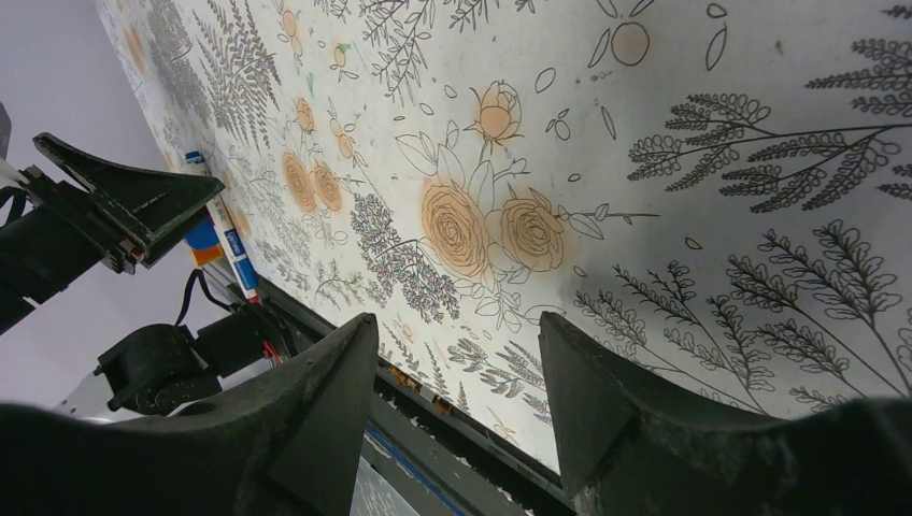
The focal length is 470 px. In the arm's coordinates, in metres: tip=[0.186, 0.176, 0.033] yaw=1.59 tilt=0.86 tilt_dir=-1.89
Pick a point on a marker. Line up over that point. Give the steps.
Marker: pixel (236, 253)
Spot straight below the gripper: (521, 281)
Gap right in the image ~ -0.361 m
Gap up in the image ~ -0.163 m, ignoring height (the point only appears above the landing spot because of the viewpoint)
Image right, in the arm's axes = (cos(yaw), sin(yaw)) = (cos(1.59), sin(1.59)) = (-0.019, 1.000)
Image up, in the arm's axes = (-sin(yaw), cos(yaw)) = (-1.000, -0.019)
Move = gap right * image right + gap up * image up = -0.361 * (-0.019, 1.000) + (-0.163) * (-1.000, -0.019) = (0.170, -0.358) m
Target = tip + move = (0.186, 0.176) + (0.170, -0.358) = (0.356, -0.182) m
Length of the move = sqrt(0.170**2 + (-0.358)**2) = 0.396 m
Lined up before moving (within 0.02 m)? 0.396 >= 0.02, so no
